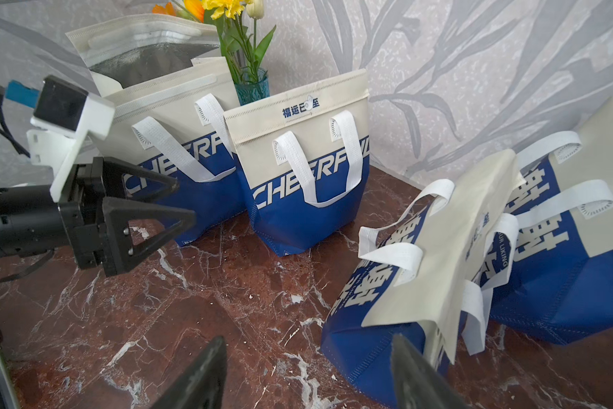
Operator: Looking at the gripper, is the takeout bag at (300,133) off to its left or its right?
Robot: Left
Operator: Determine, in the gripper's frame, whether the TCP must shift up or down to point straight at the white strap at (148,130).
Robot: Up
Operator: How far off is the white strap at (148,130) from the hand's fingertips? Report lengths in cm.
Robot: 33.3 cm
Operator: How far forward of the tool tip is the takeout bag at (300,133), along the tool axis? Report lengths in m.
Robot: 0.234 m
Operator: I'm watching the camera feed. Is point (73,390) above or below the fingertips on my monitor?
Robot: Below
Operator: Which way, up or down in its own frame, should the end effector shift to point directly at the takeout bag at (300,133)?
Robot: Up
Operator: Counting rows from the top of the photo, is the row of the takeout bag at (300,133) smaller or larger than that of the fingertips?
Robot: Smaller
